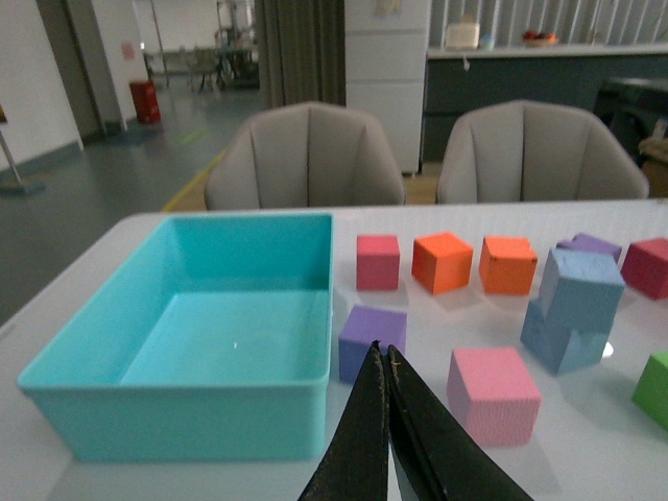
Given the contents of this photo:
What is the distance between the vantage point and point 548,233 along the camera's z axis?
0.75m

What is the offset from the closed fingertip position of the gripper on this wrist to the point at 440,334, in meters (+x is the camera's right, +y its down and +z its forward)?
(0.121, 0.073, 0.401)

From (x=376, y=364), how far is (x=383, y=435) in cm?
2.0

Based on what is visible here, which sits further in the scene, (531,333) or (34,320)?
(34,320)

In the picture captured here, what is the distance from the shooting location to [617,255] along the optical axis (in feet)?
1.81

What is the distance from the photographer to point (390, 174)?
0.97 meters

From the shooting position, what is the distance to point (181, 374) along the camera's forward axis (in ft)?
1.48

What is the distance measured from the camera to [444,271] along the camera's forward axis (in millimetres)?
559

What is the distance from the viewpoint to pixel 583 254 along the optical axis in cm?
42.4

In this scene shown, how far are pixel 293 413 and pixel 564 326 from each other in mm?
280

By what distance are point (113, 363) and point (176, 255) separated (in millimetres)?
199

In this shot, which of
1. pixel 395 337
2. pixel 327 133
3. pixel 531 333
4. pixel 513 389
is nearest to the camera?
pixel 513 389

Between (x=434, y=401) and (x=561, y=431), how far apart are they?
1.236ft

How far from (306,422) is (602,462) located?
0.25 metres

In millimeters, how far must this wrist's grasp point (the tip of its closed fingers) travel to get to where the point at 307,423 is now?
248

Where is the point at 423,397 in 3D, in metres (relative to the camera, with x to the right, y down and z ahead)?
(0.017, 0.027, 0.079)

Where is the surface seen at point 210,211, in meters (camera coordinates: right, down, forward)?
(-0.294, -0.107, 0.993)

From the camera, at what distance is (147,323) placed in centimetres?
50.6

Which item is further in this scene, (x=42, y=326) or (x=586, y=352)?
(x=42, y=326)

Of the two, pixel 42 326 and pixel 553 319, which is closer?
pixel 553 319

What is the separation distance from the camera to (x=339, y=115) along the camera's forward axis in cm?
104.2

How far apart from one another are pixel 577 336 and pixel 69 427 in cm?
46.4

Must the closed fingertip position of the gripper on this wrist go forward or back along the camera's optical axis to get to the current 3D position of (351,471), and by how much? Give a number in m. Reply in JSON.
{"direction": "back", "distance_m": 0.039}

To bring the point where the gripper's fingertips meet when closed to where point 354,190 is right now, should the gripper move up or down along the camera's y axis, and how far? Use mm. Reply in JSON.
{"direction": "up", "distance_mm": 184}

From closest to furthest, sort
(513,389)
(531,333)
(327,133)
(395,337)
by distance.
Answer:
1. (513,389)
2. (395,337)
3. (531,333)
4. (327,133)

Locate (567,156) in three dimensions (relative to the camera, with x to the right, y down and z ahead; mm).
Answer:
(578, -248, 1022)

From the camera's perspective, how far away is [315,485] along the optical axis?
6.0 cm
